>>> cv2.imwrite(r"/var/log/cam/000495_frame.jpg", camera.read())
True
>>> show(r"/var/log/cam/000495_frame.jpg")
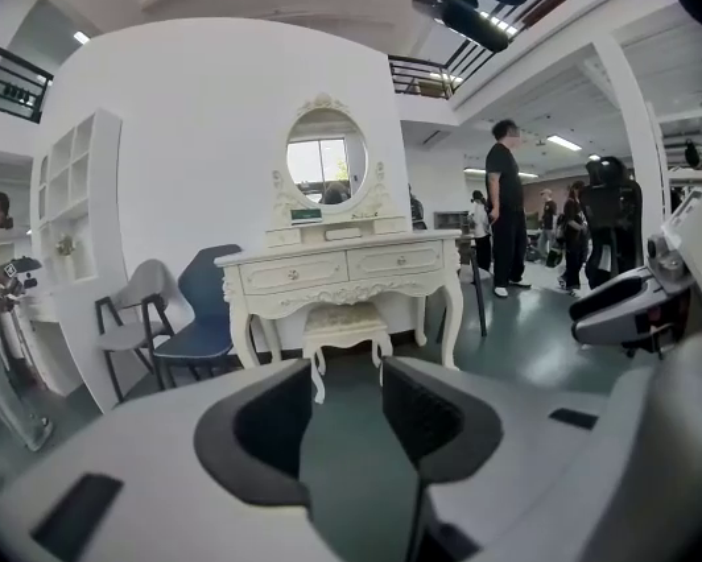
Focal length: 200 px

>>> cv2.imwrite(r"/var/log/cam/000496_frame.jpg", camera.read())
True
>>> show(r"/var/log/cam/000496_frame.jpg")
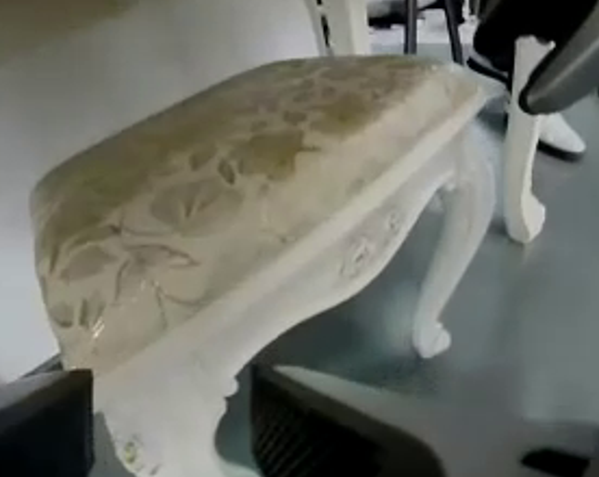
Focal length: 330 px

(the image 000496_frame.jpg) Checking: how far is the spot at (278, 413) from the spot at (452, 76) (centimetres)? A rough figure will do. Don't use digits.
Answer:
Twenty-five centimetres.
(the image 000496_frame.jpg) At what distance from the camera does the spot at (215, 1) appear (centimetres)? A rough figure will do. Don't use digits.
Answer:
Forty-two centimetres.
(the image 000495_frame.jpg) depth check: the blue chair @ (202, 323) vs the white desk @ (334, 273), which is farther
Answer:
The blue chair.
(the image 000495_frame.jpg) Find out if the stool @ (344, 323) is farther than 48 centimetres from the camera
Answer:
Yes.
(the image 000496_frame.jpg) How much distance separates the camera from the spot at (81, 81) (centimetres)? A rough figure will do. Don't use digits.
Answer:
Thirty-two centimetres.
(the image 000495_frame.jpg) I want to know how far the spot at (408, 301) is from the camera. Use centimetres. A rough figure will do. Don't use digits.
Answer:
One hundred ten centimetres.
